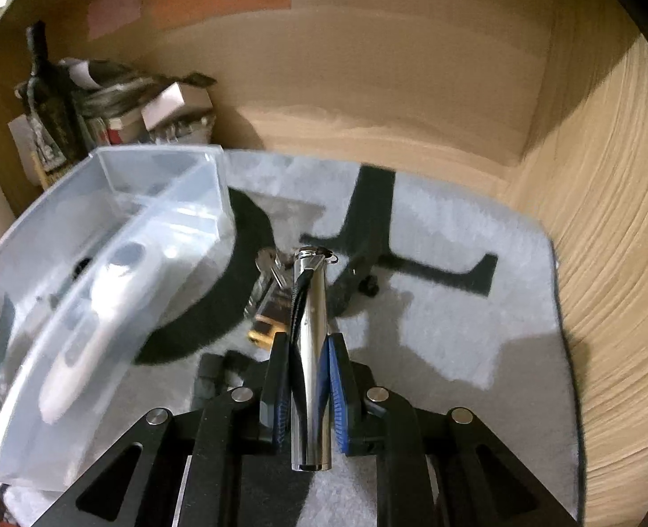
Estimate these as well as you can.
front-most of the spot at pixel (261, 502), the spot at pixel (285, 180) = The spot at pixel (261, 502)
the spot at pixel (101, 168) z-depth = 20.6 cm
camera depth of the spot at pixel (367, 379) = 9.0 cm
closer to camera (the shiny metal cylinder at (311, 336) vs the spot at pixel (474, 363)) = The shiny metal cylinder at (311, 336)
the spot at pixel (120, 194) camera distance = 23.2 cm
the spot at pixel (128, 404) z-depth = 11.9 cm
